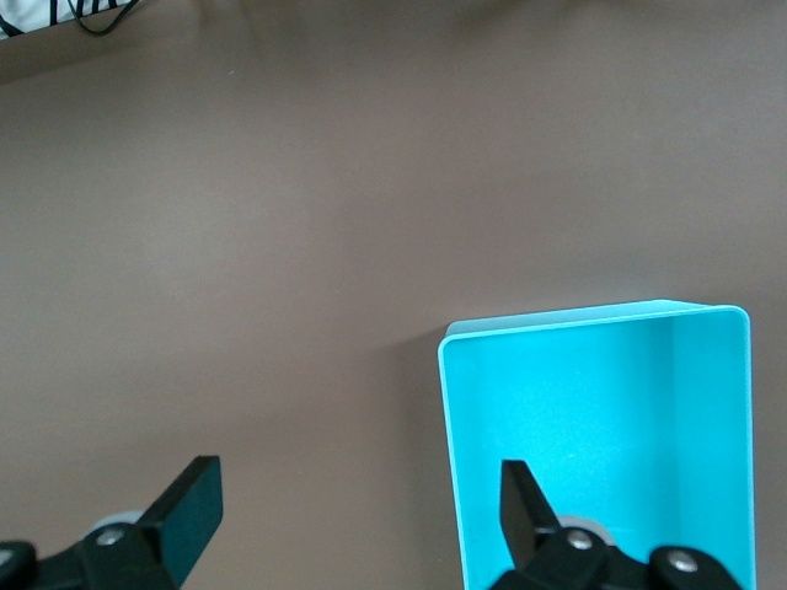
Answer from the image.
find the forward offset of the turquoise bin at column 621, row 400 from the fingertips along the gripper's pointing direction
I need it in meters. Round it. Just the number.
0.29
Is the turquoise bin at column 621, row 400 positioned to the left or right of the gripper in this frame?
right
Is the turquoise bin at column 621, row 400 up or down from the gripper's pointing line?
down
